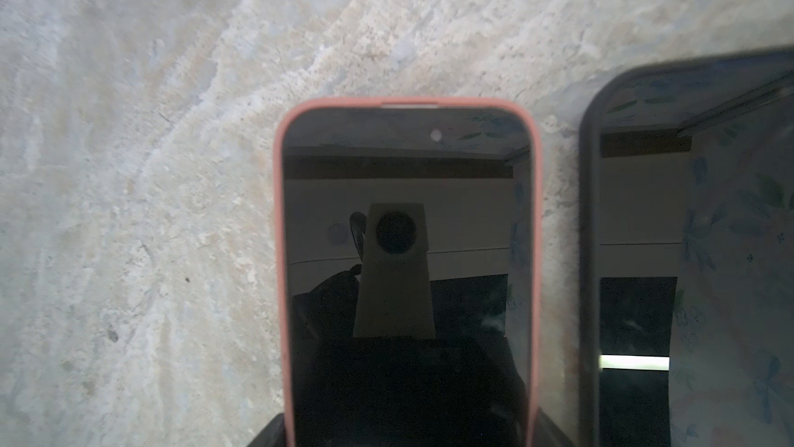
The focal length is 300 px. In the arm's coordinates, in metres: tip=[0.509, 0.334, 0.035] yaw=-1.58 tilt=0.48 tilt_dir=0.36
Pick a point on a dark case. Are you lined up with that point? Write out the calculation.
Dark case: pixel (749, 292)
Spot straight below the gripper: (413, 410)
Error right in the image: about 0.091 m
Error up in the image: about 0.042 m
Image right, in the arm's axes = (cos(yaw), sin(yaw)) = (cos(-1.58), sin(-1.58)) = (-0.009, -1.000)
Image up, in the arm's axes = (-sin(yaw), cos(yaw)) = (1.000, -0.009)
Move = error right * image right + error up * image up = 0.091 * (-0.009, -1.000) + 0.042 * (1.000, -0.009) = (0.041, -0.091) m
Target = tip + move = (0.509, 0.334) + (0.041, -0.091) = (0.550, 0.243) m
Distance to move = sqrt(0.041^2 + (-0.091)^2) = 0.100 m
Lined up (within 0.02 m)? 0.100 >= 0.02, so no
